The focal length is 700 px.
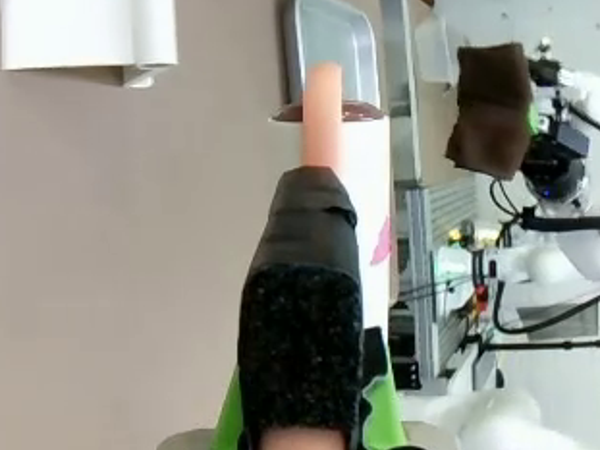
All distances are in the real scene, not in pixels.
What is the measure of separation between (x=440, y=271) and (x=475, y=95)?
1.450 metres

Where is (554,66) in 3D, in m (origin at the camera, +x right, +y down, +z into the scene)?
(0.768, -0.459, 1.970)

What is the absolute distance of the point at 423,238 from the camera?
214.6 cm

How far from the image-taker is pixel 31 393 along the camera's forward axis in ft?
1.408

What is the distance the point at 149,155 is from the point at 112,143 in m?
0.049

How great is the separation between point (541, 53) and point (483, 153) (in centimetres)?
145.6

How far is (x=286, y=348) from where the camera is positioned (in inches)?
3.86

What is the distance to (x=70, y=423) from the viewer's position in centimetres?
46.3

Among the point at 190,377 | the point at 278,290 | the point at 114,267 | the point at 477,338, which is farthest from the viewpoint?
the point at 477,338

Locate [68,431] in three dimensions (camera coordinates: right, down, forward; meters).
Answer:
(-0.160, 0.147, 0.461)

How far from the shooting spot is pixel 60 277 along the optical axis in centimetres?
45.9

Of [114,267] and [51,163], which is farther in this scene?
[114,267]

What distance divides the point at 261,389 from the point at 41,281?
38.0 cm

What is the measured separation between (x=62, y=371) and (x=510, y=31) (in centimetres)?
368.5

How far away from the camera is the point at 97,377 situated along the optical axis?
19.38 inches

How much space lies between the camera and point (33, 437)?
16.84 inches

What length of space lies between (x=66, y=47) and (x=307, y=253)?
1.205 feet

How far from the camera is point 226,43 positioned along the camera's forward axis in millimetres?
679

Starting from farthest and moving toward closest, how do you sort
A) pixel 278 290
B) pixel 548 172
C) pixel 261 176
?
pixel 548 172
pixel 261 176
pixel 278 290

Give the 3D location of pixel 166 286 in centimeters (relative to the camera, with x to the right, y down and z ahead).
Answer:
(-11.0, 5.2, 57.6)

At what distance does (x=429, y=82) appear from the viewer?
6.999 ft

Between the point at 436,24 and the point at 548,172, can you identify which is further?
the point at 436,24

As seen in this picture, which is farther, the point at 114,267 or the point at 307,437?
the point at 114,267
